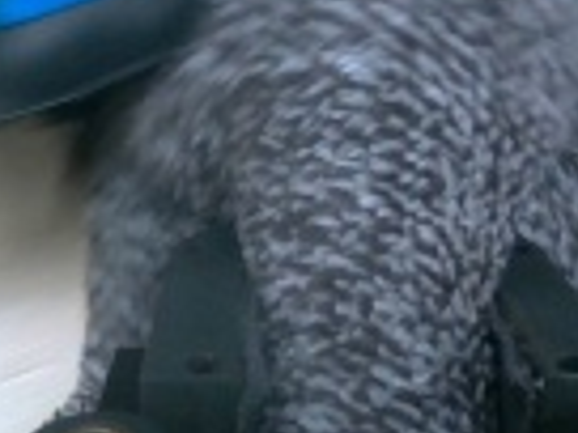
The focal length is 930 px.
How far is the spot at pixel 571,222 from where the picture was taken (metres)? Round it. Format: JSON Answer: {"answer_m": 0.09}
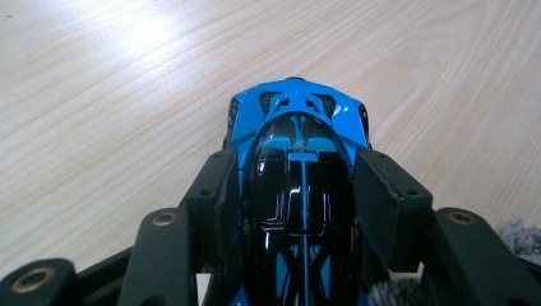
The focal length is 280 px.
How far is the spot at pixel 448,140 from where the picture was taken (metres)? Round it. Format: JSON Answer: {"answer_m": 0.16}
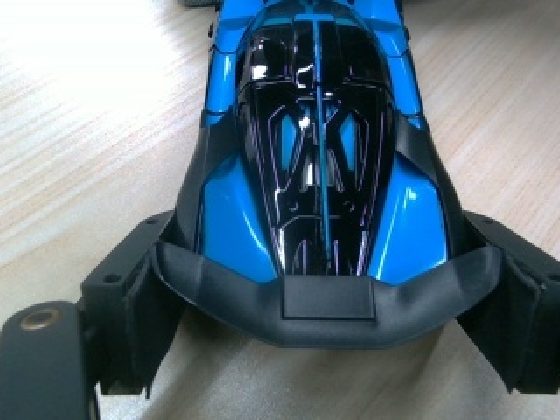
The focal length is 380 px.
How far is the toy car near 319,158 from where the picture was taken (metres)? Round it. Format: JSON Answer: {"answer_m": 0.08}
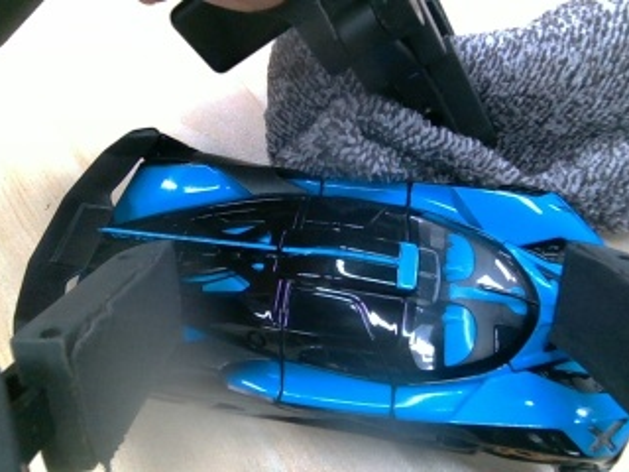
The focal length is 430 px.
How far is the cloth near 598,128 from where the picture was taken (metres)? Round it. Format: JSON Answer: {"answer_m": 0.12}
